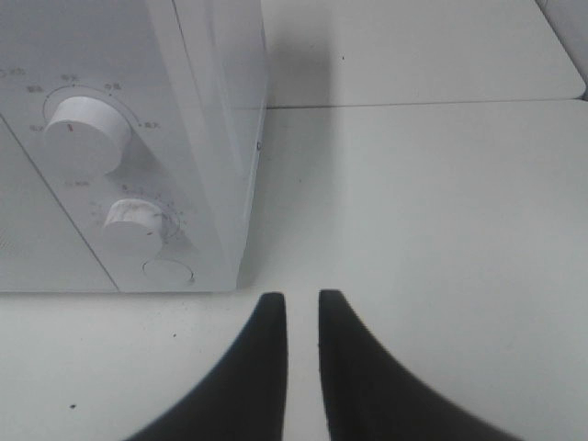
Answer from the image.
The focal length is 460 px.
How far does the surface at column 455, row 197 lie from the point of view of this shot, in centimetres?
roughly 43.6 cm
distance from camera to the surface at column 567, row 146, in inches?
roughly 18.6 in
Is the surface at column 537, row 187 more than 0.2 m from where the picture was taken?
yep
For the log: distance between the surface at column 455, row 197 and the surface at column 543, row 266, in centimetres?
roughly 9.5 cm
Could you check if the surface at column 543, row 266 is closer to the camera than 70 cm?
yep
